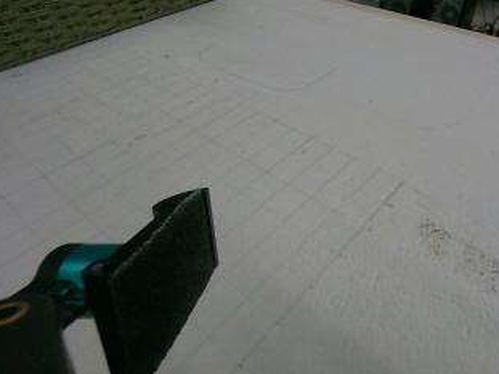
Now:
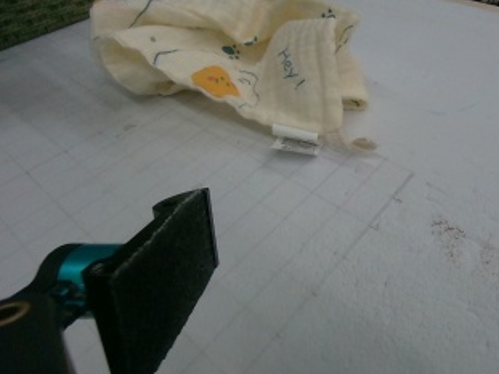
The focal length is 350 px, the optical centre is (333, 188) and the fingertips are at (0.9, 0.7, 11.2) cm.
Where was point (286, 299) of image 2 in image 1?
[286, 291]
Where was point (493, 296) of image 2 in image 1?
[474, 289]
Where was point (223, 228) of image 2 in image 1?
[228, 229]
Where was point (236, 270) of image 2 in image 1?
[240, 265]
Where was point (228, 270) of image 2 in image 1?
[232, 265]
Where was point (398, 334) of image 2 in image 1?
[388, 322]
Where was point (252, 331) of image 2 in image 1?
[255, 319]
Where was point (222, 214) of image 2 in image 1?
[226, 216]
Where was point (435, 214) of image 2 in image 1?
[423, 217]
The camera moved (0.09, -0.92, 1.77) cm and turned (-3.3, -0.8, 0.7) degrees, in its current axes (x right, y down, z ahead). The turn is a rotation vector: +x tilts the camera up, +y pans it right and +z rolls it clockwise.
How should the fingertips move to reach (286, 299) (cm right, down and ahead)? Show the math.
Match in image 1: (286, 291)
Lens distortion: small
Without the rotation = (286, 291) rotated by (3.3, 0.8, -0.7) degrees = (293, 270)
Parallax in y = 270 − 299 = -29 px
Pixels from centre = 270 − 188 = 82 px
Depth = (focal length × move down − pixels from centre × move ahead) / parallax = (350 × (-0.92) − 82 × 1.77) / (-29) = (-322 − 145.14) / (-29) = -467.14 / (-29) = 16.1 cm
Right of the camera = (x − centre x) × depth / focal length = (286 − 333) × 16.1 / 350 = -2.2 cm
Down from the camera = (y − centre y) × depth / focal length = (299 − 188) × 16.1 / 350 = 5.1 cm
Offset = (right, down, depth) − fingertips = (-2.2, 5.1, 16.1) − (0.9, 0.7, 11.2) = (-3.1, 4.4, 4.9) cm
Is that point where the fingertips would close? no
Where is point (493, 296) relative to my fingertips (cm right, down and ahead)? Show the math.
Match in image 1: (474, 289)
Lens distortion: small
Without the rotation = (474, 289) rotated by (3.3, 0.8, -0.7) degrees = (479, 266)
Parallax in y = 266 − 296 = -30 px
Pixels from centre = 266 − 188 = 78 px
Depth = (focal length × move down − pixels from centre × move ahead) / parallax = (350 × (-0.92) − 78 × 1.77) / (-30) = (-322 − 138.06) / (-30) = -460.06 / (-30) = 15.3 cm
Right of the camera = (x − centre x) × depth / focal length = (493 − 333) × 15.3 / 350 = 7.0 cm
Down from the camera = (y − centre y) × depth / focal length = (296 − 188) × 15.3 / 350 = 4.7 cm
Offset = (right, down, depth) − fingertips = (7.0, 4.7, 15.3) − (0.9, 0.7, 11.2) = (6.1, 4.0, 4.1) cm
Is that point where the fingertips would close? no
